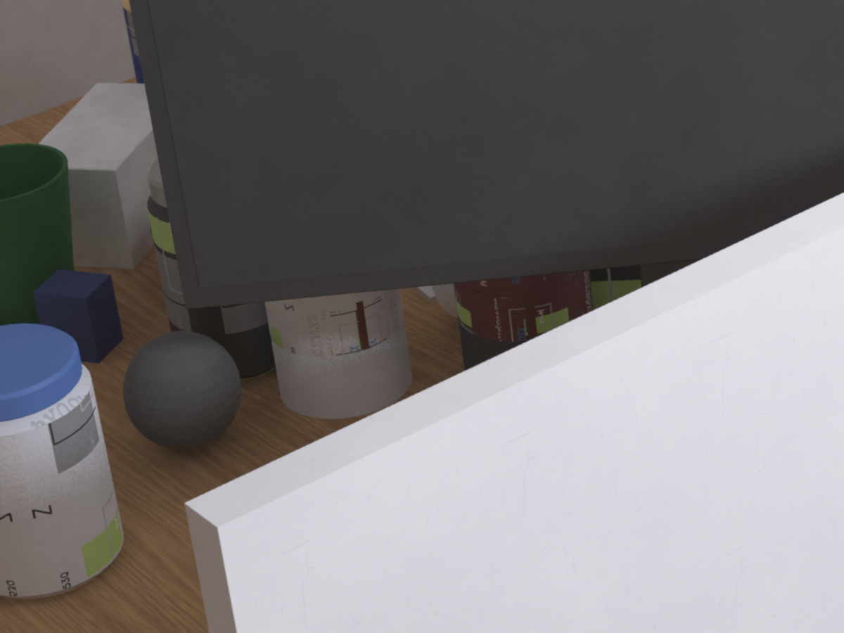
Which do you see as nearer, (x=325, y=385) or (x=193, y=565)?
(x=193, y=565)

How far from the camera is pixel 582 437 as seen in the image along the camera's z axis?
2.821 feet

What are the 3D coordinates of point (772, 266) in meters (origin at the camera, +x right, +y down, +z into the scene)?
(0.125, -0.018, 0.889)

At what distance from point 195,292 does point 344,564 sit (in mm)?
437

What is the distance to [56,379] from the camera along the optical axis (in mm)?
1219

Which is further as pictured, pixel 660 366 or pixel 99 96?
pixel 99 96

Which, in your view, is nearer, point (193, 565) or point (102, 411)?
point (193, 565)

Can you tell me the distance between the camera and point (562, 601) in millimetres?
881

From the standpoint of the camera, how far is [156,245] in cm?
141.6

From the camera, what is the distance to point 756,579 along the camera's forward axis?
941 millimetres

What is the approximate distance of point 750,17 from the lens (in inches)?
45.58

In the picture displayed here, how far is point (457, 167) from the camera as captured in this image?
3.924ft

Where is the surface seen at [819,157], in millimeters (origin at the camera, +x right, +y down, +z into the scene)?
(190, -76, 1192)

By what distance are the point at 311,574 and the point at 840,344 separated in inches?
9.34

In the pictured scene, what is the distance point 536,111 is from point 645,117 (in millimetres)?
52

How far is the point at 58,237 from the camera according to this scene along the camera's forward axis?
4.915 feet

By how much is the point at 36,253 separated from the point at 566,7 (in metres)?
0.460
